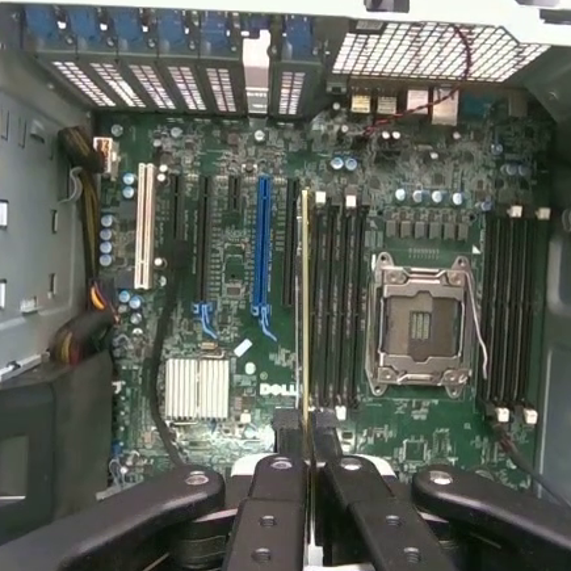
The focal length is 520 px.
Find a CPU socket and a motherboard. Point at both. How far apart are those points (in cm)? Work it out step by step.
CPU socket: pixel (419, 328), depth ~ 37.1 cm
Motherboard: pixel (343, 263), depth ~ 36.8 cm
Difference in the image plane ~ 7.2 cm
Depth difference = 37.1 - 36.8 = 0.3 cm
Distance = sqrt(difference in the image plane**2 + depth difference**2) = sqrt(7.2**2 + 0.3**2) = 7.2 cm
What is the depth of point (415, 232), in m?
0.365
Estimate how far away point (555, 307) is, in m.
0.368
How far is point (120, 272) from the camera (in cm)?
36.2
